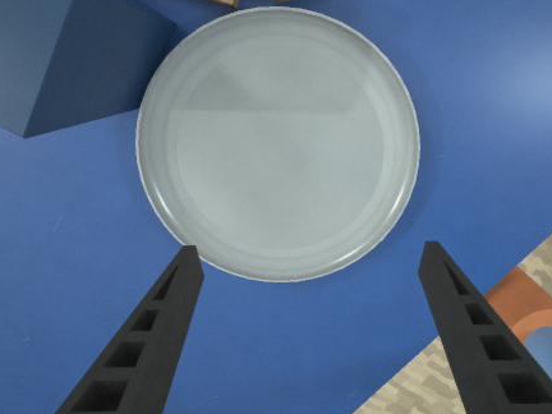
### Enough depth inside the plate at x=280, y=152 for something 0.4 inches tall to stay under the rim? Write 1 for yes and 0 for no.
1

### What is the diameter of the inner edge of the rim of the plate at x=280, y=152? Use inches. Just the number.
9.9

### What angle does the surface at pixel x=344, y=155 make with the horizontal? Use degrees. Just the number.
0

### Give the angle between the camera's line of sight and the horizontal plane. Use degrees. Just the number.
67

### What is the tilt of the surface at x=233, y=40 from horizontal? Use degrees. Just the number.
21

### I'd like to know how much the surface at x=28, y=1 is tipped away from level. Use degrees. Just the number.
0

